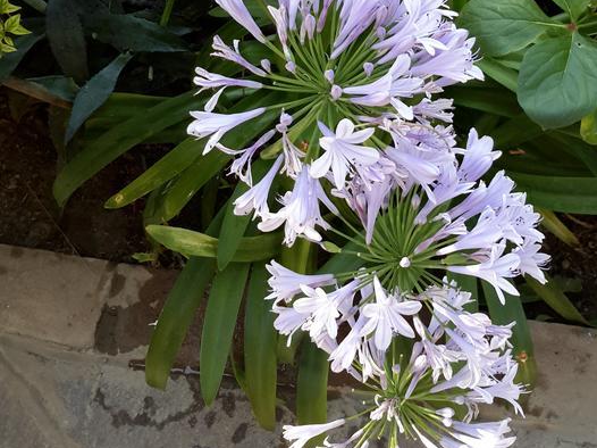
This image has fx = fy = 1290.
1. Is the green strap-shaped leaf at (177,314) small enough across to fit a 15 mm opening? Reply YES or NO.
NO
